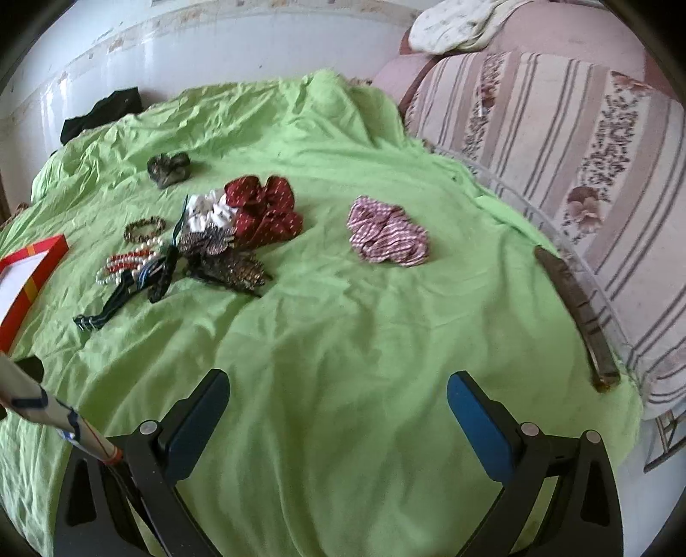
Q1. Estimate the distance from the camera to the spot at (456, 291).
A: 78.4 centimeters B: 40.8 centimeters C: 150.9 centimeters D: 21.2 centimeters
A1. D

Q2. Can you tell if the spot at (264, 256) is closer to the camera than the spot at (333, 415)?
A: No B: Yes
A2. A

Q3. Depth of the spot at (159, 404) from the viewer?
A: 26.1 centimeters B: 13.0 centimeters C: 6.5 centimeters
A3. B

Q4. What is the distance between the spot at (264, 256) and the spot at (456, 291), measured point to point?
A: 5.4 centimeters B: 18.1 centimeters C: 9.9 centimeters
A4. B

Q5. Which is nearest the camera out of the spot at (333, 401) and the spot at (246, 238)?
A: the spot at (246, 238) B: the spot at (333, 401)
A5. B

